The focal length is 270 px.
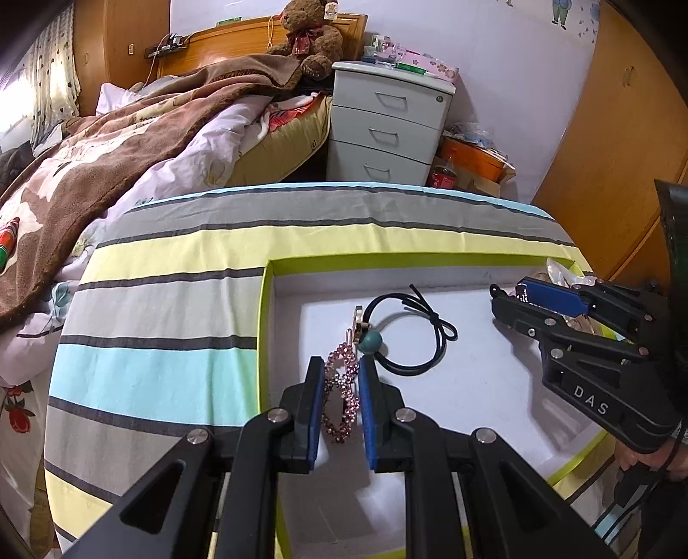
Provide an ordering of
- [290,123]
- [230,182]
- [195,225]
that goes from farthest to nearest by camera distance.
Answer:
[290,123] > [230,182] > [195,225]

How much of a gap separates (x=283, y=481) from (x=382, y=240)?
0.176 m

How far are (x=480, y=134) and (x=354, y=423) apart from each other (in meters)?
1.291

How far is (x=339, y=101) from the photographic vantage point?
716 millimetres

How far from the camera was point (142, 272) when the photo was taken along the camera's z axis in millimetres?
162

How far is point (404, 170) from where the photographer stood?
2.811ft

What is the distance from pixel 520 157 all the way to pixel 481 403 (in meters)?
1.388

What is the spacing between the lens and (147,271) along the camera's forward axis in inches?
6.42

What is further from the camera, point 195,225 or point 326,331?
point 195,225

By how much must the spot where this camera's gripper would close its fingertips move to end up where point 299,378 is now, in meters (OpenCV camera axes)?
(-0.021, 0.008, 0.001)

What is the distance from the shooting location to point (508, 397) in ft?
0.437

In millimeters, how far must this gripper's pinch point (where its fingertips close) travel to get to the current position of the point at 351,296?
48

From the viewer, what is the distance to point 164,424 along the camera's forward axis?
0.107 metres

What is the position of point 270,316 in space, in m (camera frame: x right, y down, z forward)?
(-0.035, 0.011, 0.131)

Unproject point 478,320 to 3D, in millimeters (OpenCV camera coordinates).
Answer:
(96, 17, 165)

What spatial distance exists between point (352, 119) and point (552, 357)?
0.923 m

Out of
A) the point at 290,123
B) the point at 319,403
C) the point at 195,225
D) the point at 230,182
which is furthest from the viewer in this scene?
the point at 290,123

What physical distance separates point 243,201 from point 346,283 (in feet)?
0.432

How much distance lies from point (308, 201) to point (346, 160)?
0.797m

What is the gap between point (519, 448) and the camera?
0.371 ft

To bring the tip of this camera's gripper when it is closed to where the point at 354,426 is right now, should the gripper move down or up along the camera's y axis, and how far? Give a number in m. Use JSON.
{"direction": "down", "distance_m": 0.029}

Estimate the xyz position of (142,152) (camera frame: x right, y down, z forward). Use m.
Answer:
(-0.457, -0.331, 0.413)

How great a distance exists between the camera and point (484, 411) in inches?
5.04

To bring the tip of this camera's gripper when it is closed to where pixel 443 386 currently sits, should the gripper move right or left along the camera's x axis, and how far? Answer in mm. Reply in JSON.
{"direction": "right", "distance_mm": 59}

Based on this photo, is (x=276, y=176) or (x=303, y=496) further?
(x=276, y=176)

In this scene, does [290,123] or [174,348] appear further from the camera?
[290,123]

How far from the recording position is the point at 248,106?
53.0cm
